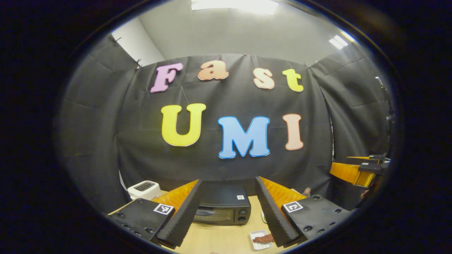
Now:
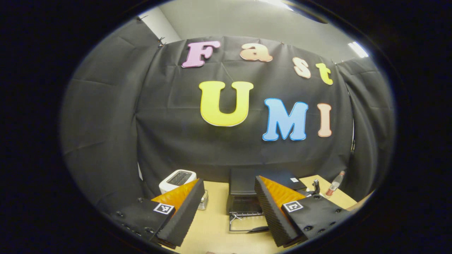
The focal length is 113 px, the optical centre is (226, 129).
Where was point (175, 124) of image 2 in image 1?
[145, 143]
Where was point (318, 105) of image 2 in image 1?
[284, 116]
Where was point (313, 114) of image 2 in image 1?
[277, 127]
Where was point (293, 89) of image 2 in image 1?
[252, 104]
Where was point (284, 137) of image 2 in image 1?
[242, 154]
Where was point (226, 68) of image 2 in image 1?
[184, 91]
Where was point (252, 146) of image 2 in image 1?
[210, 164]
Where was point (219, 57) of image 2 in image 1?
[181, 79]
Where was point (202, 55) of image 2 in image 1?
[166, 79]
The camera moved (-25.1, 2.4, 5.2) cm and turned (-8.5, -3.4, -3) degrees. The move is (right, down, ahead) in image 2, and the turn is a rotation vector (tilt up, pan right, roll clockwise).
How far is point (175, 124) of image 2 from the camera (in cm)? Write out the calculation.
Match in image 1: (145, 143)
Lens distortion: too large to triangulate
Depth ≈ 69.5 cm
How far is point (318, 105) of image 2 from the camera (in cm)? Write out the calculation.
Match in image 1: (284, 116)
Lens distortion: too large to triangulate
Depth ≈ 66.2 cm
